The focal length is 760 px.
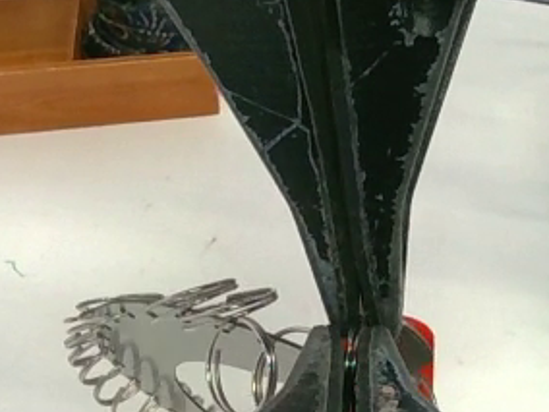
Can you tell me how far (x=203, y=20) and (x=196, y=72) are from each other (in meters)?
0.412

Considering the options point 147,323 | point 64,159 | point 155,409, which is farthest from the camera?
point 64,159

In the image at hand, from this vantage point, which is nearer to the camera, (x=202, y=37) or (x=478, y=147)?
(x=202, y=37)

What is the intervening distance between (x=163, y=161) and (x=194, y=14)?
0.409 metres

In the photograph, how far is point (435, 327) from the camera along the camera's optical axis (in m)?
0.400

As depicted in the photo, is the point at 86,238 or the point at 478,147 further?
the point at 478,147

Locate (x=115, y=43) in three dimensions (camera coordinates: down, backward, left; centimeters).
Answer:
(-10.6, -51.8, 10.3)

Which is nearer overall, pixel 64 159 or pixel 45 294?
pixel 45 294

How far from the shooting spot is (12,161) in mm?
509

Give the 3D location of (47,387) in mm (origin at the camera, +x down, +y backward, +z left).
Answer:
(92, -390, 113)

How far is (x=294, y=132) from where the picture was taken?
112 mm

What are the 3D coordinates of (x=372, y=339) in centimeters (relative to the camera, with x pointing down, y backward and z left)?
(2.4, -13.6, -1.8)

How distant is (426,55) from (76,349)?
1.123ft

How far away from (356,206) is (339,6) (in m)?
0.038

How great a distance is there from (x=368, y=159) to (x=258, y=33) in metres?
0.026

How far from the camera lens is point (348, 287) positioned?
0.453 ft

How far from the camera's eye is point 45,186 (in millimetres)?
492

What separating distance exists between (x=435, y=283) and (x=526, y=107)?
0.589 ft

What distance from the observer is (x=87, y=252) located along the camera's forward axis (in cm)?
45.2

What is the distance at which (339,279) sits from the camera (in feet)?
0.447

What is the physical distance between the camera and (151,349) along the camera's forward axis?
1.318 feet

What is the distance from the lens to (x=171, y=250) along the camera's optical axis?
450 millimetres

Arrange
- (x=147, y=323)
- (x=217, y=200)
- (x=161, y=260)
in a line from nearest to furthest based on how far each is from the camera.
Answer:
(x=147, y=323)
(x=161, y=260)
(x=217, y=200)
